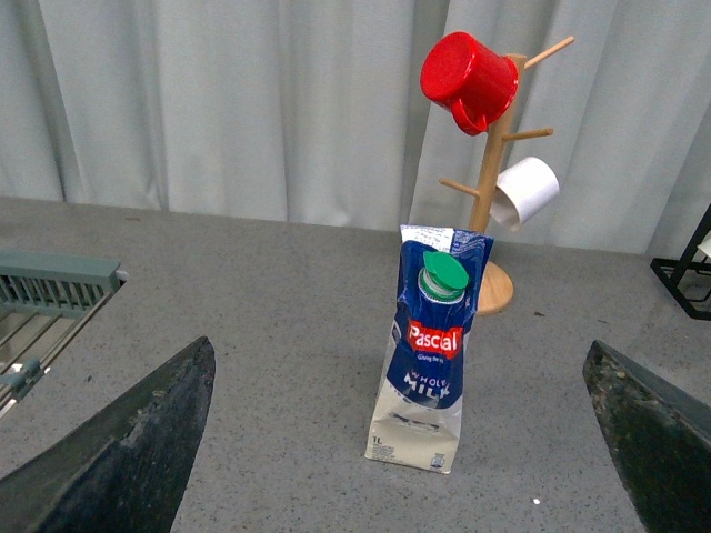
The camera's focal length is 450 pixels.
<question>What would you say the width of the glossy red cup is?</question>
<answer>90 mm.</answer>
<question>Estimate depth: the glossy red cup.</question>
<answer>394 mm.</answer>
